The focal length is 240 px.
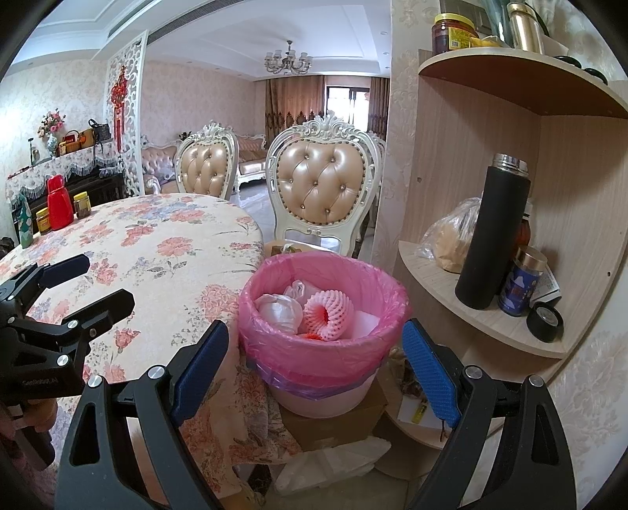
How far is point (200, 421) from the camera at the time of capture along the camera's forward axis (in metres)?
0.23

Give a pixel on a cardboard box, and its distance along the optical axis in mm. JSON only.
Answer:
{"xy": [334, 423], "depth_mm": 386}

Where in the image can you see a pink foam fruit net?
(327,313)

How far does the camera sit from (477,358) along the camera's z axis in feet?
1.63

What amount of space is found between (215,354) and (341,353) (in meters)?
0.18

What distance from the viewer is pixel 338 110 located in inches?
183.60

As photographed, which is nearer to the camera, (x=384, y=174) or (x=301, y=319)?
(x=301, y=319)

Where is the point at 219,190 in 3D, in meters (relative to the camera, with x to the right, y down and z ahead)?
(-0.577, -0.411, 1.325)

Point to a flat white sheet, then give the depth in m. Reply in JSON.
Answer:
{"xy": [364, 325], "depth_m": 0.386}

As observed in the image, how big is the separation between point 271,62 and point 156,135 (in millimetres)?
2129

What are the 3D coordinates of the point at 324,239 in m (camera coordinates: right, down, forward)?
(0.038, -0.095, 1.141)

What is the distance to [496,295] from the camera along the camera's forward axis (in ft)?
1.03

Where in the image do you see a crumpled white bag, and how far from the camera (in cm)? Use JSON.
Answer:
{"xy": [281, 313], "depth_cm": 34.2}

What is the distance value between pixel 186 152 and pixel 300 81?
4.65 m

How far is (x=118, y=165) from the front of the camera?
2000 millimetres

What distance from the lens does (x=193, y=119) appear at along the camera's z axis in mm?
3344

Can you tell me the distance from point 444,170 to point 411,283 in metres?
0.25

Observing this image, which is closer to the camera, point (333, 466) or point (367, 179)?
point (333, 466)

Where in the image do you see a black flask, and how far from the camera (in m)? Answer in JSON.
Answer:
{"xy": [490, 235], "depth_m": 0.251}

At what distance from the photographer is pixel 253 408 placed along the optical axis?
1.077 ft

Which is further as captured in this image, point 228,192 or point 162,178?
point 162,178

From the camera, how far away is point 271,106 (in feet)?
16.25

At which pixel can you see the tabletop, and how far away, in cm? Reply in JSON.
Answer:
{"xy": [164, 251], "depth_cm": 45.8}
